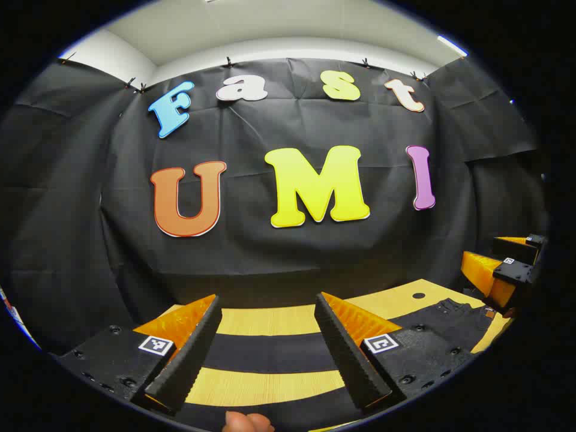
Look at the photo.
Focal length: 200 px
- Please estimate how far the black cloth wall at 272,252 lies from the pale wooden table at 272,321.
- Best guess: 9.7 in.
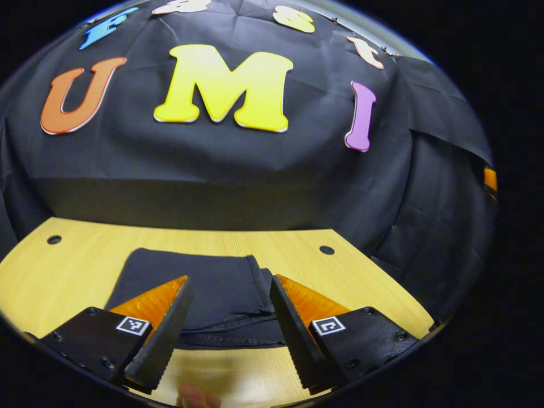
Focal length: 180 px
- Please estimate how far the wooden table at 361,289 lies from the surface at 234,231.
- Best guess: 15.6 in.
